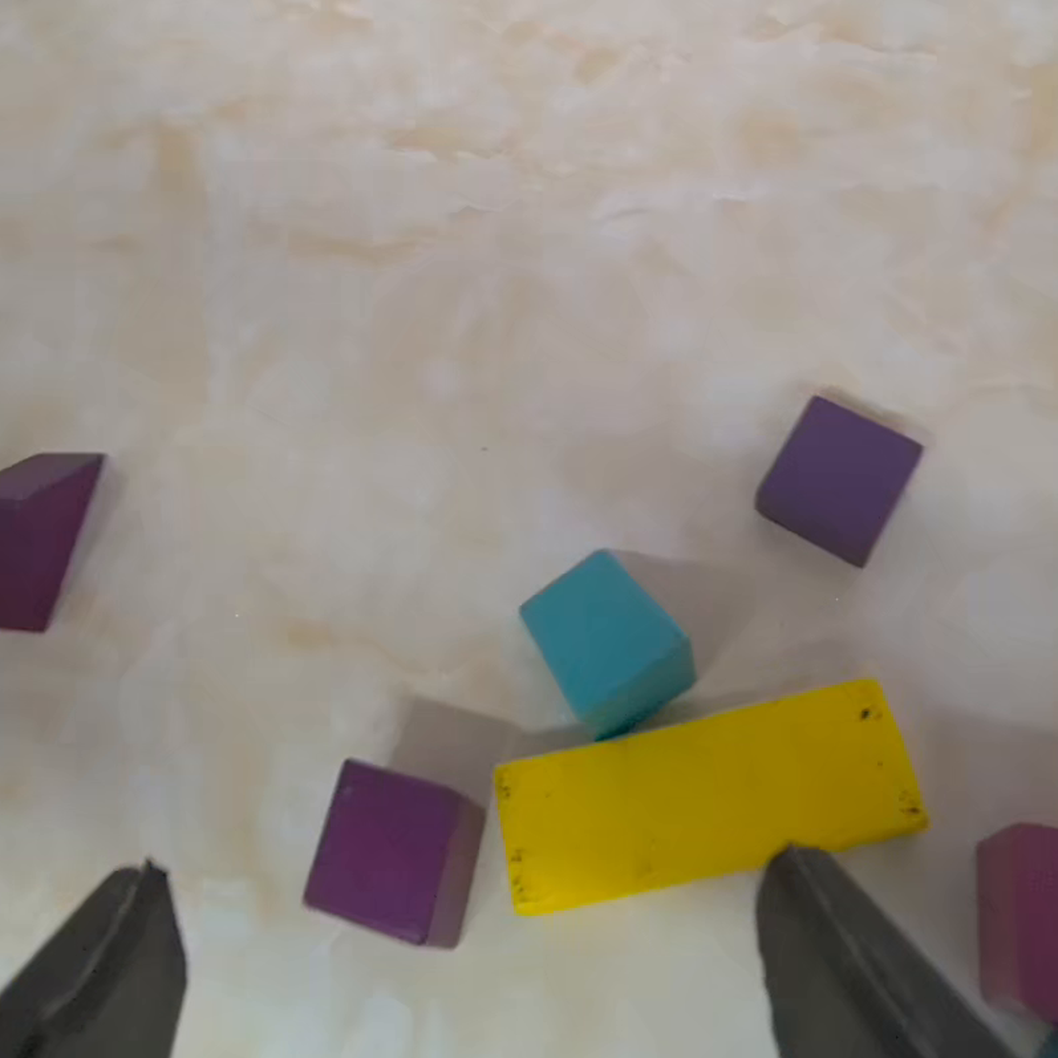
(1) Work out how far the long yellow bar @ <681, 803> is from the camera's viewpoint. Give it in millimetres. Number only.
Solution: 198
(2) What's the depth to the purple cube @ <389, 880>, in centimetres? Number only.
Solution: 19.1
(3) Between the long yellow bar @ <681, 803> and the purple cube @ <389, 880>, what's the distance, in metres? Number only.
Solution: 0.066
